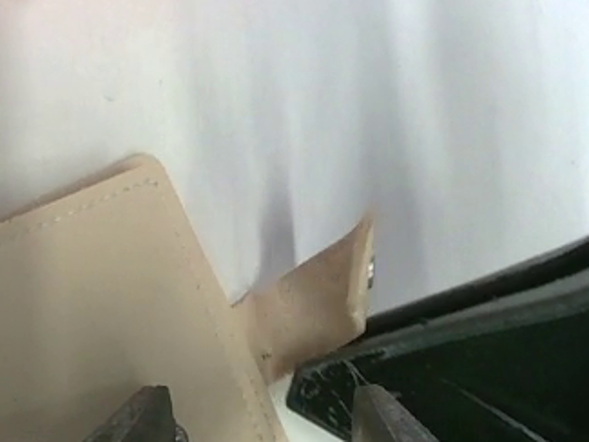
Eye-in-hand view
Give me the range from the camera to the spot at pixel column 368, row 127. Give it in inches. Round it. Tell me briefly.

9 in, roughly.

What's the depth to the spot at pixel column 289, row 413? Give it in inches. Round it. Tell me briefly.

The depth is 7 in.

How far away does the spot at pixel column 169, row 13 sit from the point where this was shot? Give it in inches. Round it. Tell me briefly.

About 7 in.

